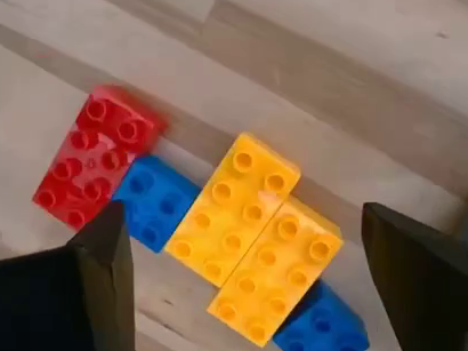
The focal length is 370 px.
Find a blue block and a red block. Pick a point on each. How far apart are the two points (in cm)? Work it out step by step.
Blue block: at (155, 192), depth ~ 16.5 cm
Red block: at (118, 128), depth ~ 16.1 cm
Offset in the image plane ~ 3.2 cm
Depth offset = 16.5 - 16.1 = 0.4 cm
Total distance = sqrt(offset in the image plane**2 + depth offset**2) = sqrt(3.2**2 + 0.4**2) = 3.2 cm
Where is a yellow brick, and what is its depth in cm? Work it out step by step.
Pixel: (255, 177)
Edge pixels: (192, 269), (272, 152)
Size in pixels = sqrt((272 - 192)**2 + (269 - 152)**2) = 142 px
Real size ~ 6.4 cm
Distance from the camera = focal length * real size / size in pixels = 370 * 6.4 / 142 = 16.7 cm
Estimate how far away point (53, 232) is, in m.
0.194
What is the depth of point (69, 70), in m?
0.180
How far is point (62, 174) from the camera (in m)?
0.166
